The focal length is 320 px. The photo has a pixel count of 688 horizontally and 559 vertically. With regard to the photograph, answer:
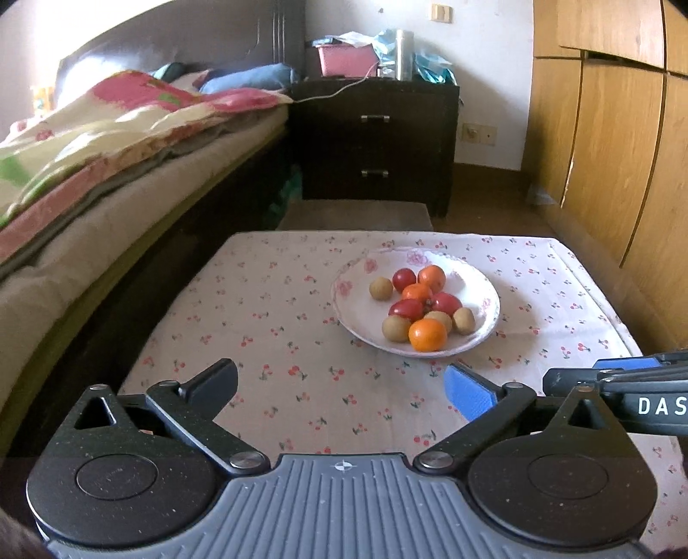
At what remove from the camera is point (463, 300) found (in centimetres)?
36.0

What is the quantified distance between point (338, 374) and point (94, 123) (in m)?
0.51

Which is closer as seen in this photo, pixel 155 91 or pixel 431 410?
pixel 431 410

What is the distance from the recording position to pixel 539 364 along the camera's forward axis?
0.939 ft

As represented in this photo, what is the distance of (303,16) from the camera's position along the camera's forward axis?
949 millimetres

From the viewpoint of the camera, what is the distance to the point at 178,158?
422 mm

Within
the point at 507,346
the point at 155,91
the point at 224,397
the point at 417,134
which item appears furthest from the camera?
the point at 417,134

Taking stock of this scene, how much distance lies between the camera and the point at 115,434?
58mm

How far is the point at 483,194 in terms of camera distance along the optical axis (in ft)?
4.44

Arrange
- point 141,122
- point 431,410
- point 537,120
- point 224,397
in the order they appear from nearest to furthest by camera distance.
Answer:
1. point 224,397
2. point 431,410
3. point 141,122
4. point 537,120

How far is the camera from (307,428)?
0.816 ft

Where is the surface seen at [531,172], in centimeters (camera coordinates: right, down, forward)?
(86.3, -54.2, 122.1)

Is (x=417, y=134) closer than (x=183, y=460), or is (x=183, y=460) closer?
(x=183, y=460)

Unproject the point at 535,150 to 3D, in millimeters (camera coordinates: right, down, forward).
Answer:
(861, -626, 1151)

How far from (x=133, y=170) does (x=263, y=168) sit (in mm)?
465

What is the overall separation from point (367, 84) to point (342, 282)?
0.84 metres

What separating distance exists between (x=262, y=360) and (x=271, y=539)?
27.5 centimetres

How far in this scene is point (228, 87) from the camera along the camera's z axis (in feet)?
3.00

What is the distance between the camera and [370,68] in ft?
3.24

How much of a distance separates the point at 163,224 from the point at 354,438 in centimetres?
38.4

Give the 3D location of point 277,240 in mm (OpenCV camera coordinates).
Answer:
(-105, -80, 504)

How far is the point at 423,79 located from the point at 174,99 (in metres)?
0.80

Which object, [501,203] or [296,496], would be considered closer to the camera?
[296,496]
